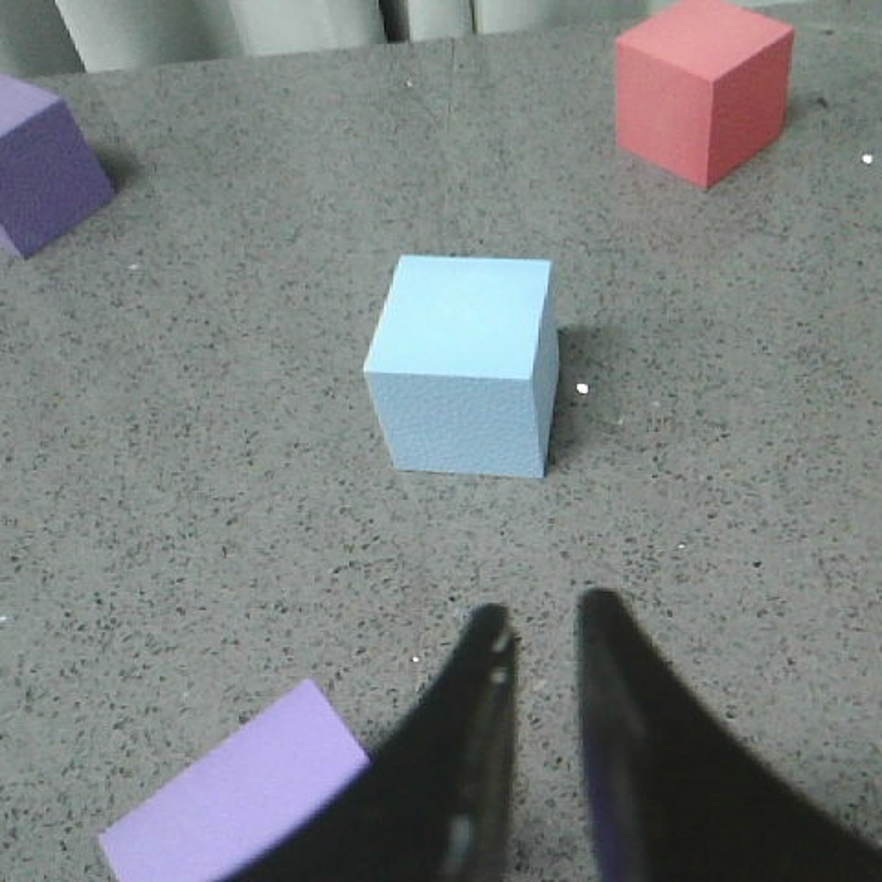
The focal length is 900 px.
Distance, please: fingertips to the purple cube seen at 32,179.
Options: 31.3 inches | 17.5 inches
17.5 inches
